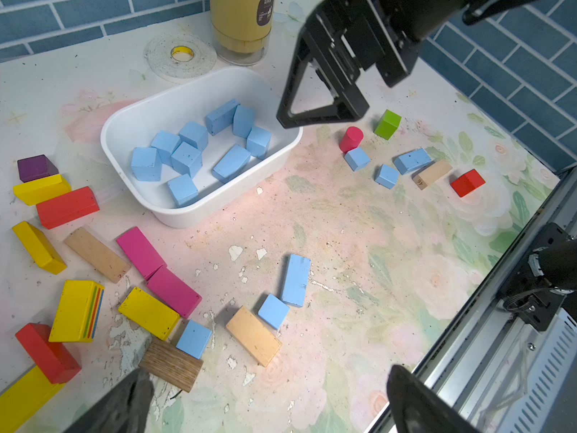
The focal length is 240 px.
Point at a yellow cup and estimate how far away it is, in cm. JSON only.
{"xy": [240, 26], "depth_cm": 39.6}
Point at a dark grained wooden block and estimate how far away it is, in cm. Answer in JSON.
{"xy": [171, 363], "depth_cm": 25.2}
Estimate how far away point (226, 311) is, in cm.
29.4
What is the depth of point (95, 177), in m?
0.335
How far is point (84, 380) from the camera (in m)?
0.247
